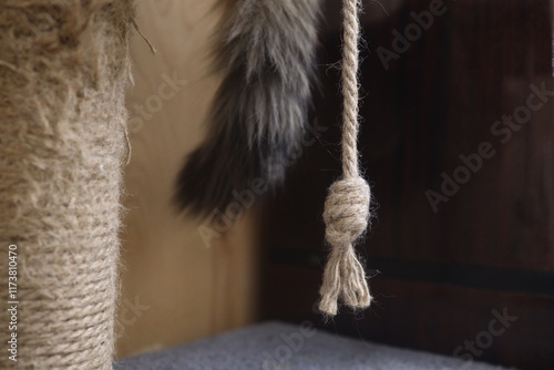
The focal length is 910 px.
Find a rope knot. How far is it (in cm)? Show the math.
Position in the image: (347, 211)
Edges: (338, 247), (354, 177)
Size in the image = √((354 − 338)² + (247 − 177)²) = 72 px
Real size ≈ 3.2 cm
Depth = focal length × real size / size in the image = 910 × 3.2 / 72 = 40.4 cm
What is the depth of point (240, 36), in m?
0.480
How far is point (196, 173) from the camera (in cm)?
52.9
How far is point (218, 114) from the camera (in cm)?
49.8
